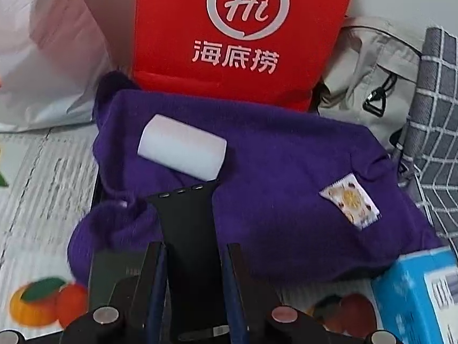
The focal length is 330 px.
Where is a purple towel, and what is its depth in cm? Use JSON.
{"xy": [252, 183], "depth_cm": 34.3}
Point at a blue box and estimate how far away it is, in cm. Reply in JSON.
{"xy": [434, 322], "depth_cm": 20.0}
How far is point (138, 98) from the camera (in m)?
0.359
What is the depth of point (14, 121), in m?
0.311
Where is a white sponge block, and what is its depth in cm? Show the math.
Location: (181, 148)
Endpoints: (143, 132), (223, 163)
Size in the image = sqrt((223 - 143)^2 + (163 - 132)^2) = 86 px
Actual size ≈ 8.3 cm
Depth = focal length * actual size / size in the image = 330 * 8.3 / 86 = 31.8 cm
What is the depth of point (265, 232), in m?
0.303
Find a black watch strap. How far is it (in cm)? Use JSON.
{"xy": [191, 252], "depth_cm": 12.0}
